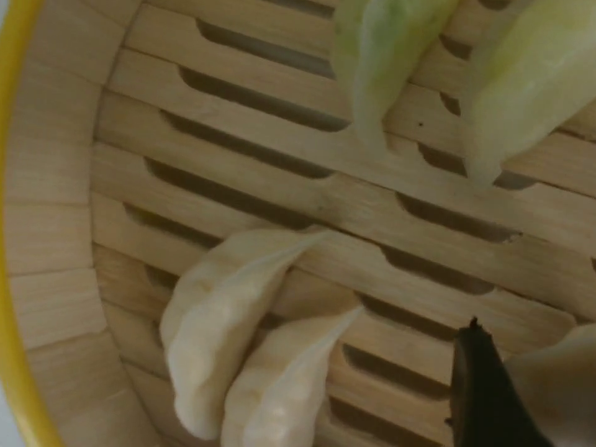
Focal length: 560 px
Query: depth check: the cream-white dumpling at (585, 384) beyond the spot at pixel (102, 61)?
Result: No.
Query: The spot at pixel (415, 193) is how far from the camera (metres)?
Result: The depth is 0.147 metres.
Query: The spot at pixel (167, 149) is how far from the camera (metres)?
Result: I'd say 0.168 metres.
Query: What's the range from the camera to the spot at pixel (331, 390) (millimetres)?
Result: 154 millimetres, roughly.
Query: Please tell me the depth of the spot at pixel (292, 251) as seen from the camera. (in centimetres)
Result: Looks like 15.2 centimetres.
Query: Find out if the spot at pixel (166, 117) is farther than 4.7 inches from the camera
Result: Yes.
